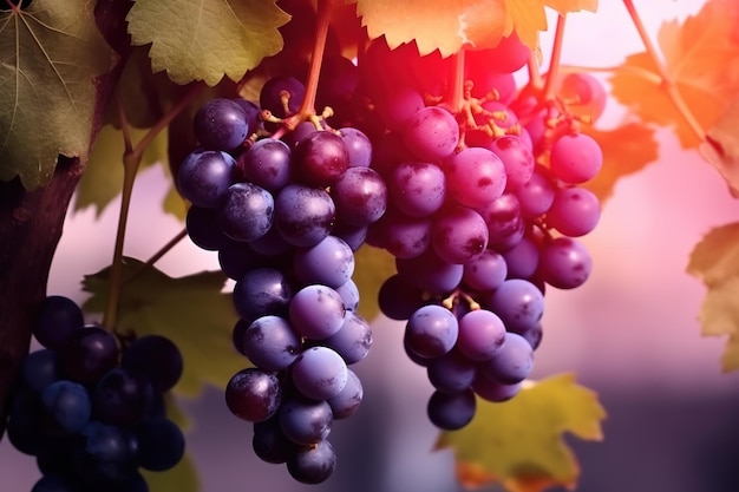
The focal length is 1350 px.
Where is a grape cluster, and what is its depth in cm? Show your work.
Position in the image: (287, 264)
Edges: (266, 84), (312, 480)
Span in pixels = √((312 − 266)² + (480 − 84)²) = 399 px
True span ≈ 12.6 cm
Distance from the camera = focal length × true span ÷ span in pixels = 1350 × 12.6 ÷ 399 = 42.6 cm
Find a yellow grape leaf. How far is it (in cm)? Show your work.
Position in the image: (177, 319)
Edges: (104, 269), (247, 365)
Span in pixels = √((247 − 104)² + (365 − 269)²) = 172 px
True span ≈ 6.8 cm
Distance from the camera = focal length × true span ÷ span in pixels = 1350 × 6.8 ÷ 172 = 53.4 cm
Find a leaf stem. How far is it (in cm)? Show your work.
Position in the image: (129, 188)
Edges: (103, 325), (193, 86)
Span in pixels = √((193 − 103)² + (325 − 86)²) = 255 px
True span ≈ 9.2 cm
Distance from the camera = focal length × true span ÷ span in pixels = 1350 × 9.2 ÷ 255 = 48.7 cm
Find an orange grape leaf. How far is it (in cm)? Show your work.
Position in the image: (621, 155)
Edges: (592, 190), (646, 125)
Span in pixels = √((646 − 592)² + (190 − 125)²) = 85 px
True span ≈ 3.4 cm
Distance from the camera = focal length × true span ÷ span in pixels = 1350 × 3.4 ÷ 85 = 54.0 cm
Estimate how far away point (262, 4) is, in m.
0.442
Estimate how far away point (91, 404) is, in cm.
46.8
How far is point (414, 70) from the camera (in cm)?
45.2
